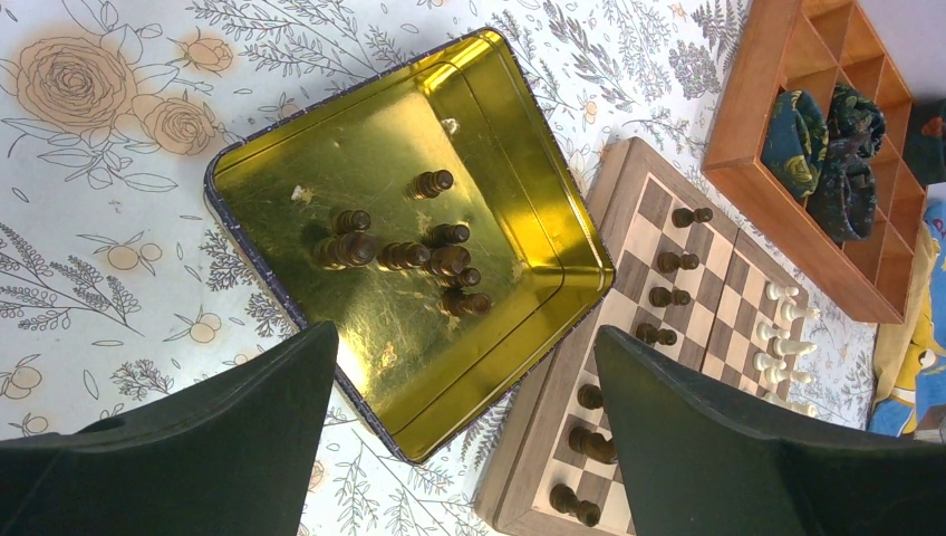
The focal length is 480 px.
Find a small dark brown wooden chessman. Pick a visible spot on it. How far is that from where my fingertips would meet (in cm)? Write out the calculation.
Where the fingertips would meet: at (468, 333), depth: about 14.9 cm
Small dark brown wooden chessman: at (684, 217), depth: about 36.5 cm
Ahead = object depth - fingertip depth = 36.5 - 14.9 = 21.6 cm
Right of the fingertips: about 16.2 cm
Down from the fingertips: about -6.2 cm
Distance = sqrt(ahead^2 + right^2 + down^2) = sqrt(21.6^2 + 16.2^2 + (-6.2)^2) = 27.7 cm
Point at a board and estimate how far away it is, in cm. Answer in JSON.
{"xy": [642, 190], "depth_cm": 35.5}
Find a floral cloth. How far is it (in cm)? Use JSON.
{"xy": [143, 80], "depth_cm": 21.9}
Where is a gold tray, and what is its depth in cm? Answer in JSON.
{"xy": [444, 114], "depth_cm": 29.2}
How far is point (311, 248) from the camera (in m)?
0.253
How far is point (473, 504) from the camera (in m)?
0.307
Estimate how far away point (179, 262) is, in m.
0.226
